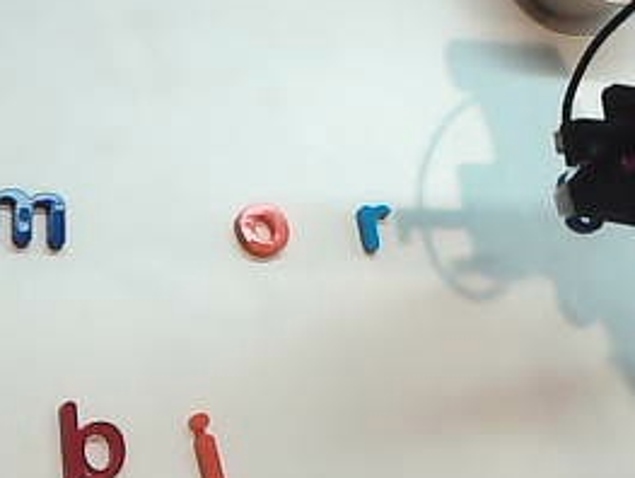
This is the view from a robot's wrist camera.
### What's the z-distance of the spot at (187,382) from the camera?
Roughly 18.2 inches from the viewpoint.

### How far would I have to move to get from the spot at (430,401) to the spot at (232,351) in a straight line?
That's roughly 3.8 inches.

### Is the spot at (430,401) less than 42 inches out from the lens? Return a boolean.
true

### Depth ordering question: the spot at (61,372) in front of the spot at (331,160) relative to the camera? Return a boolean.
true

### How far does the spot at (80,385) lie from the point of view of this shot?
Maybe 17.5 inches.

